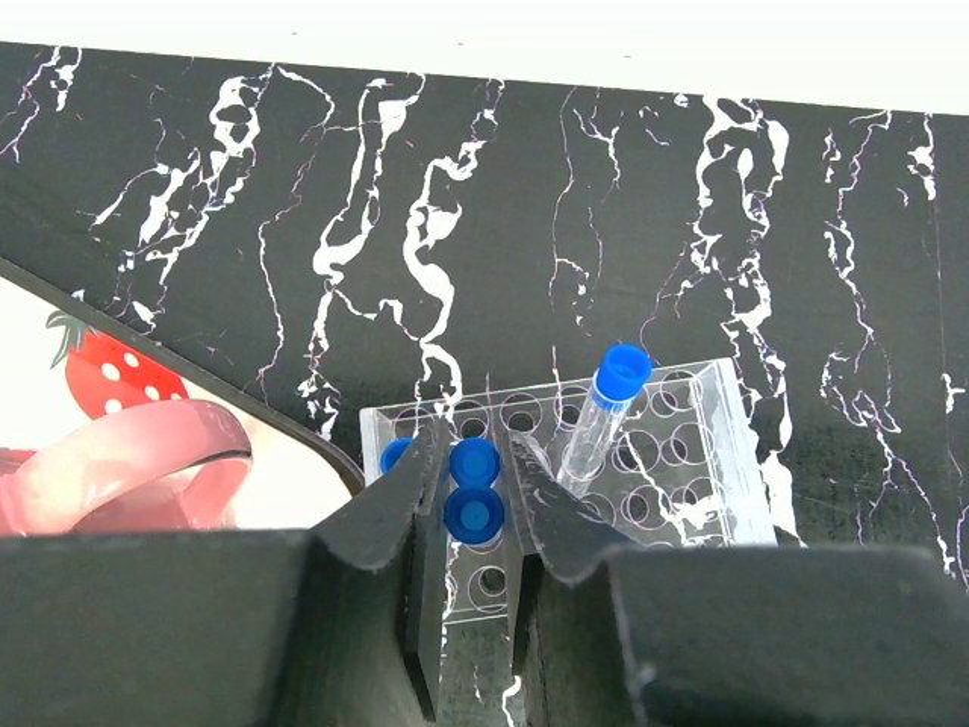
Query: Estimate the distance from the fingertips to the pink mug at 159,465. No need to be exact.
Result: 0.07 meters.
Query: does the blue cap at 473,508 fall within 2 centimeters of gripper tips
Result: Nope.
